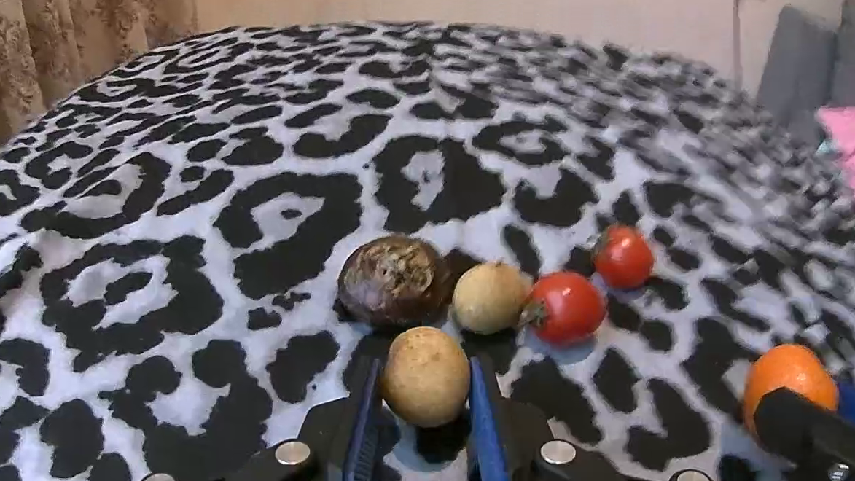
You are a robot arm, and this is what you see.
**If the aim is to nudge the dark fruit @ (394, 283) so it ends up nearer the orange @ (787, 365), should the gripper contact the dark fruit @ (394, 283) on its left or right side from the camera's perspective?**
left

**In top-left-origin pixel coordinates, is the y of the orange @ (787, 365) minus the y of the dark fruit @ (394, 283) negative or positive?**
positive

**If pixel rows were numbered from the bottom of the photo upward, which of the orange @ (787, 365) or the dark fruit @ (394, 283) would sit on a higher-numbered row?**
the dark fruit

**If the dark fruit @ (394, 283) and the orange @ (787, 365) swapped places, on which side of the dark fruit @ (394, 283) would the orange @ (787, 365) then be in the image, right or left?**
left

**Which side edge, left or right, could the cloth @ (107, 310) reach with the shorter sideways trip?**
left

